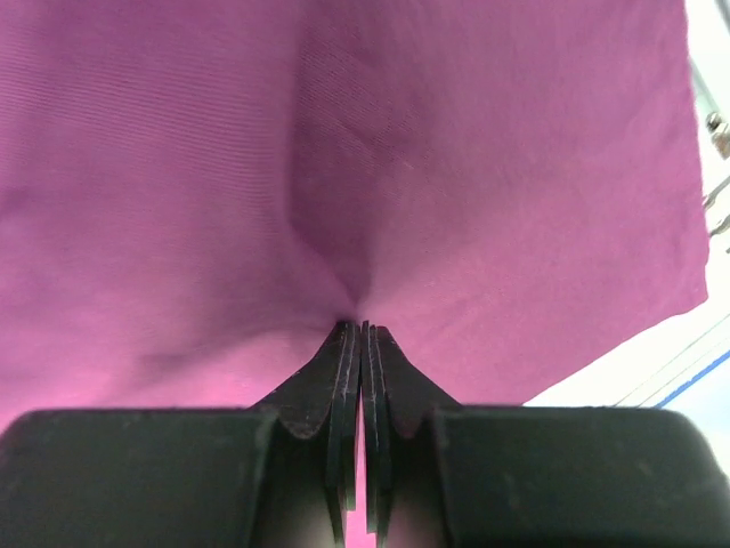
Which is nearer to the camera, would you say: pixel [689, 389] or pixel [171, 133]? Should be pixel [171, 133].
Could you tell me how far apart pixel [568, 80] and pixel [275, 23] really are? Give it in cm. Close to 8.3 cm.
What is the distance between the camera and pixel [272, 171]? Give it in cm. 11.1 cm, roughly.
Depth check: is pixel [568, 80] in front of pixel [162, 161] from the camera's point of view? no
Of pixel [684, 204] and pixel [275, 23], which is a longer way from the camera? Pixel [684, 204], it's more distant.
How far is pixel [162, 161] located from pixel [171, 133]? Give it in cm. roughly 0.7 cm
